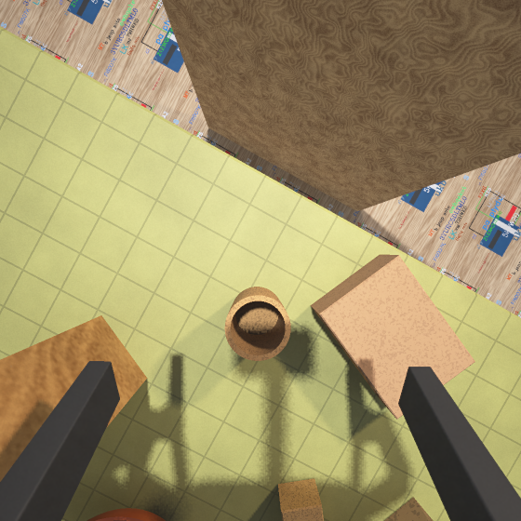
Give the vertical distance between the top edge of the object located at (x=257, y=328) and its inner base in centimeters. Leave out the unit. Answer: 4
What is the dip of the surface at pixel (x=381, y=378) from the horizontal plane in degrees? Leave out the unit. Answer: 0
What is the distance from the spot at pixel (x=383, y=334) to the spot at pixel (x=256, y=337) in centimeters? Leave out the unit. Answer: 8
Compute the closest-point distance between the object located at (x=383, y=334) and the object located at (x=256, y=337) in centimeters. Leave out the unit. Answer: 2
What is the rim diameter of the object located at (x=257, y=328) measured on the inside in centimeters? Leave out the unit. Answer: 3
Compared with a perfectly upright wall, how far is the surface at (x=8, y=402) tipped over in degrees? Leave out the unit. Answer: 0
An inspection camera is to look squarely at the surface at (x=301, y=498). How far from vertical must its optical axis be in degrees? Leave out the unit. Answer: 90
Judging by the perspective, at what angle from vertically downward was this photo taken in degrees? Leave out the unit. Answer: 2
